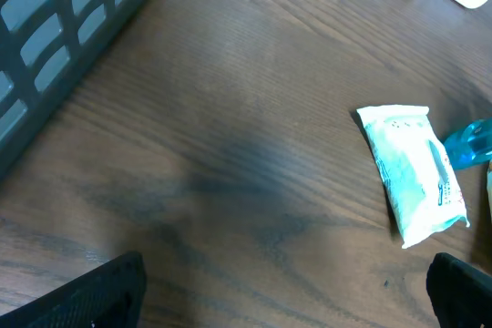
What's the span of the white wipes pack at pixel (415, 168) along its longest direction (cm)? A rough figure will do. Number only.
11
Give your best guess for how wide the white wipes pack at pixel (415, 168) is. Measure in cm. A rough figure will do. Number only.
6
